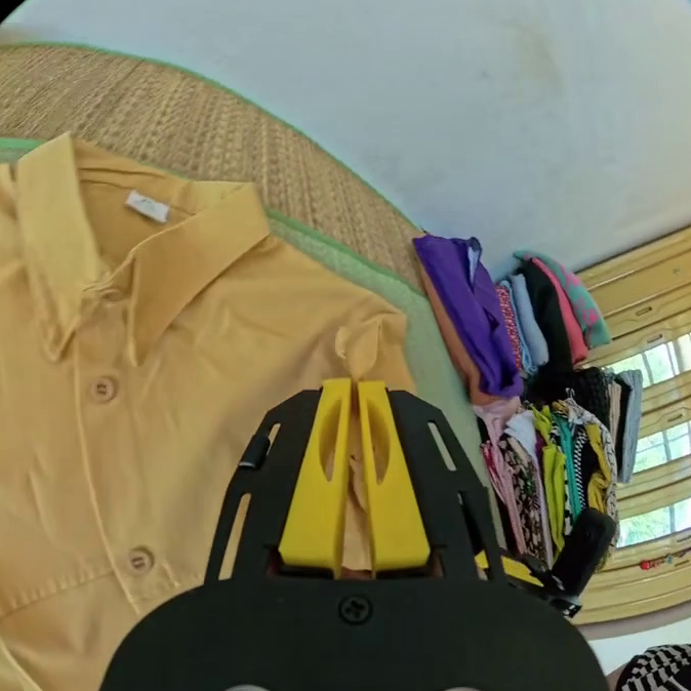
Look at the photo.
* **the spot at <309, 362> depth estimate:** 30.7 centimeters
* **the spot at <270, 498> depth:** 6.9 centimeters
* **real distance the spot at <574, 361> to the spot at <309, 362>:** 127.9 centimeters
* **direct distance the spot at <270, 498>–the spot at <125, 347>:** 18.5 centimeters
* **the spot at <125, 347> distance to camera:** 17.9 centimeters
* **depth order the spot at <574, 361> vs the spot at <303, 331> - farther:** The spot at <574, 361>
